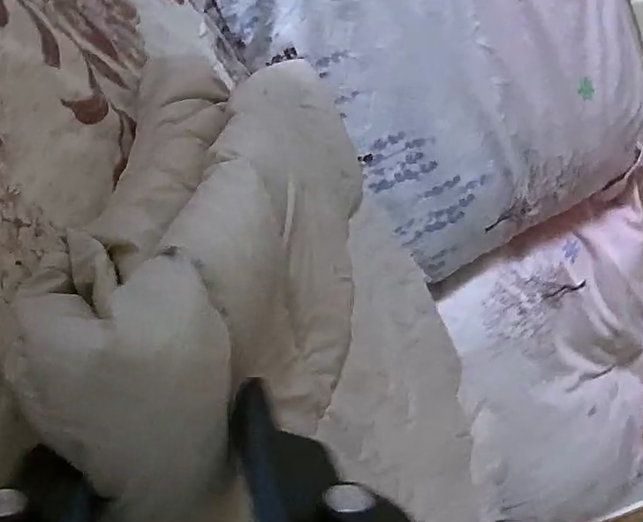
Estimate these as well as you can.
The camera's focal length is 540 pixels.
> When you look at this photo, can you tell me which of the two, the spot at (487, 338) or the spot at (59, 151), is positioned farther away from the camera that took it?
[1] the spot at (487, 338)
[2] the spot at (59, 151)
[1]
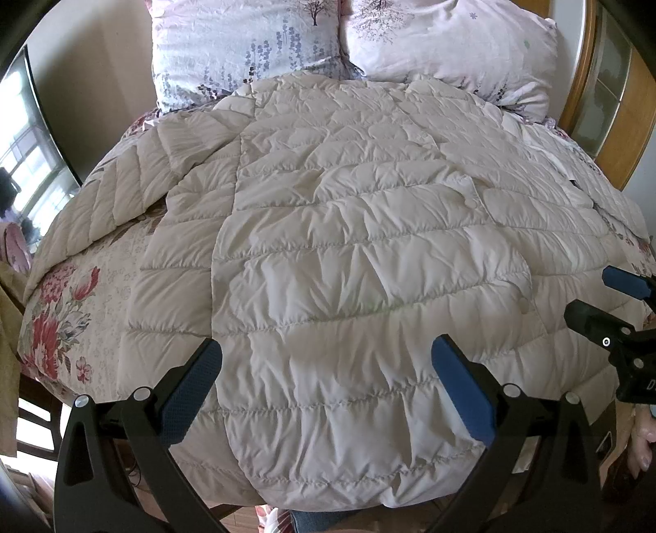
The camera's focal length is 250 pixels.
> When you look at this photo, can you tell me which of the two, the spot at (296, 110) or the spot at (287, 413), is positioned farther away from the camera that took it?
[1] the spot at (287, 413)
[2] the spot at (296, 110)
[2]
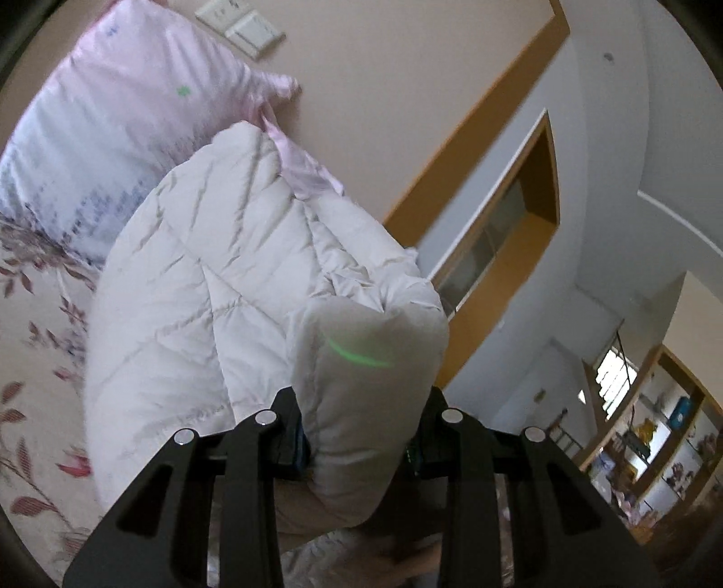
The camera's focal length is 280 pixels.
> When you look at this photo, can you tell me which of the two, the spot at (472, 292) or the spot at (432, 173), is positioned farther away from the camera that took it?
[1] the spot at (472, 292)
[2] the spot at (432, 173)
[1]
